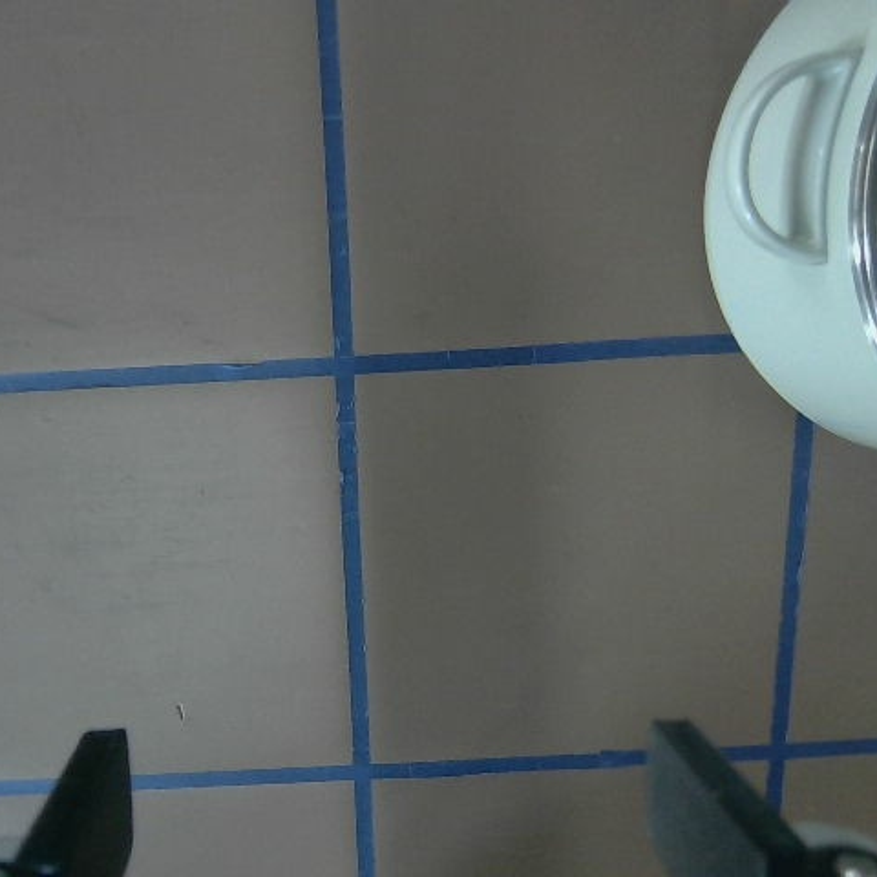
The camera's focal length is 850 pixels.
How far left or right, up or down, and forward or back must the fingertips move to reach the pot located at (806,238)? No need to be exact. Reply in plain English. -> The fingertips need to go 0.17 m to the right, 0.12 m up and 0.17 m forward.
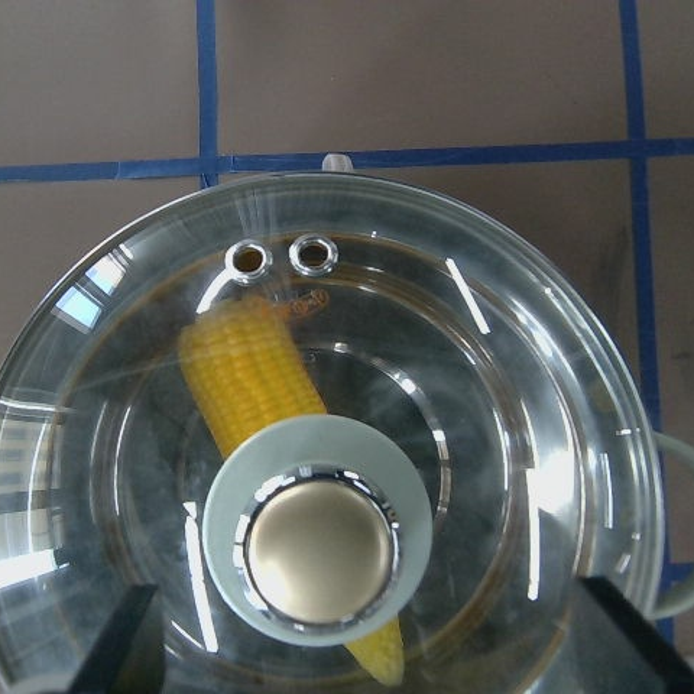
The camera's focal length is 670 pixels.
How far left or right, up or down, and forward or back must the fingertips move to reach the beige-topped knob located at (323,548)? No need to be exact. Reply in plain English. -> The fingertips need to go 0.01 m to the left, 0.01 m up and 0.01 m forward.
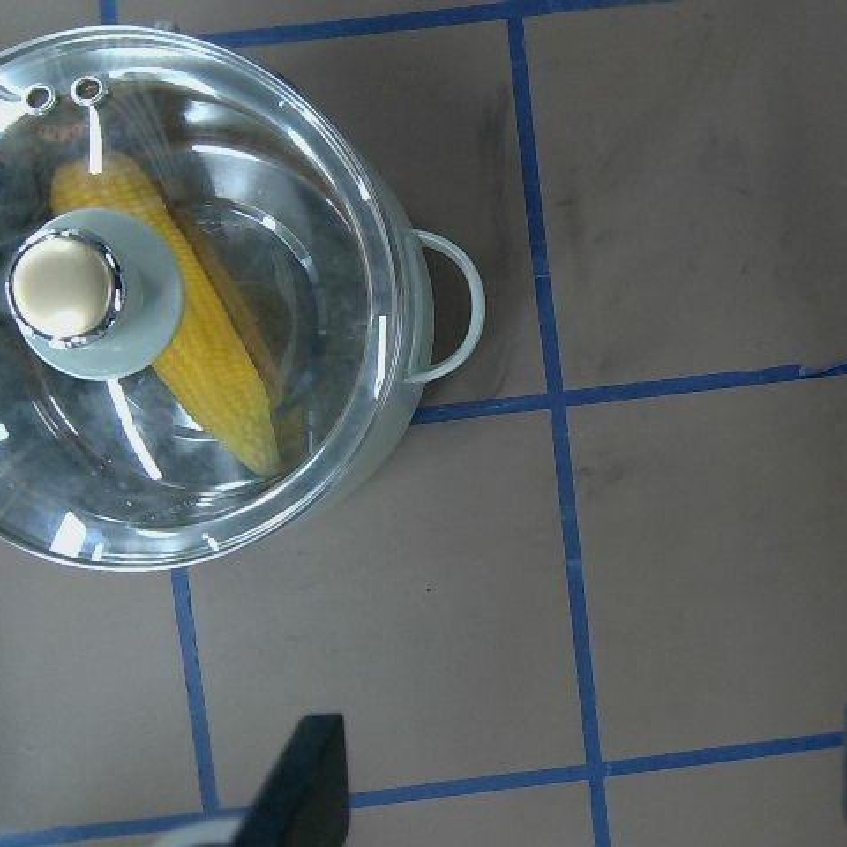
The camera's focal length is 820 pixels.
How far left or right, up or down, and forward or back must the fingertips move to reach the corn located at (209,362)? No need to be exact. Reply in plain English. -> The fingertips need to go 0.17 m to the left, 0.07 m up and 0.25 m forward.
